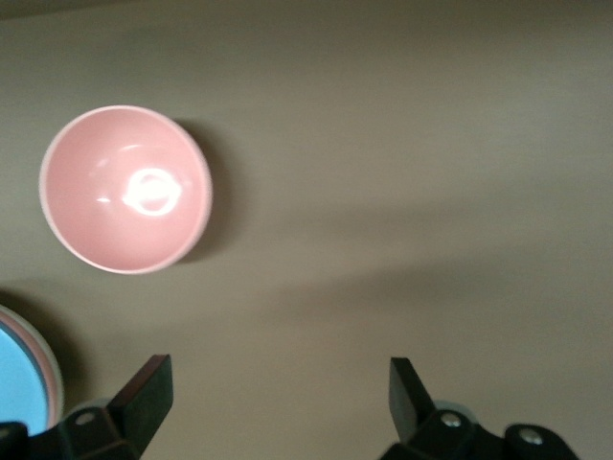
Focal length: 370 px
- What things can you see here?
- A pink bowl, stacked round dishes, black gripper fingers
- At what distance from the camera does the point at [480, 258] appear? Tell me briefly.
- The camera sees the point at [480, 258] at a depth of 36.5 centimeters.
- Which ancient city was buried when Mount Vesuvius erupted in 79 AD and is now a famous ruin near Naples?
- Pompeii
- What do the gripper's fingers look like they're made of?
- They look like black plastic or dark-coated metal, held with shiny metal screws.
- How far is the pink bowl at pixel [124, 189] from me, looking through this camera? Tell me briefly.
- The distance between the lens and the pink bowl at pixel [124, 189] is 33.5 centimeters.
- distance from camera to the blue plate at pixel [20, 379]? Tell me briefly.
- The blue plate at pixel [20, 379] lies at roughly 35.2 centimeters from the camera.
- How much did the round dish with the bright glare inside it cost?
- I can't tell its price from a photo.
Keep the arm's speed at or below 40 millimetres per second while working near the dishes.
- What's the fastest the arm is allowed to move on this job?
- It may move at up to 40 millimetres per second.
